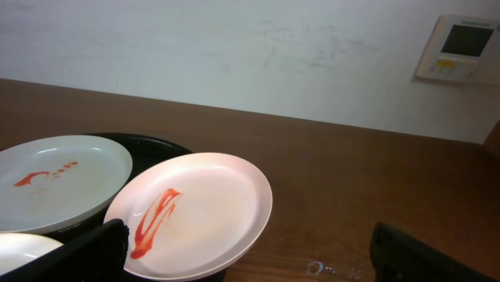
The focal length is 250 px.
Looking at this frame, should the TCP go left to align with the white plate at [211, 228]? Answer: yes
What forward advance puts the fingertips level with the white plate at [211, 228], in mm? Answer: 143
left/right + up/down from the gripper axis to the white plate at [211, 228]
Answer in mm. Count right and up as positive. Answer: (-41, -134)
